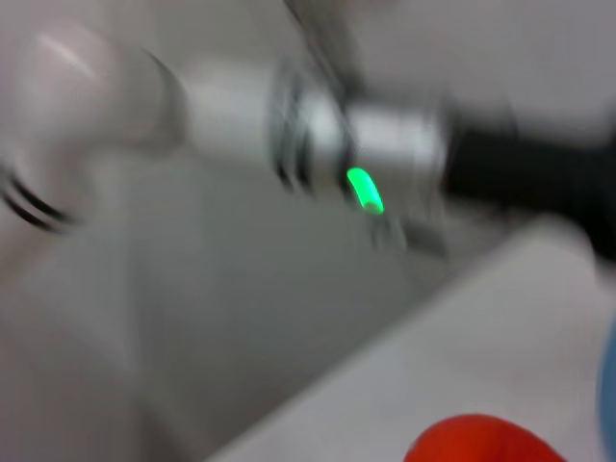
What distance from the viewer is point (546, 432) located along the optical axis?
0.483m

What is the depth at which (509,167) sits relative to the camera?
0.311m

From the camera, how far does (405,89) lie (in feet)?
2.663
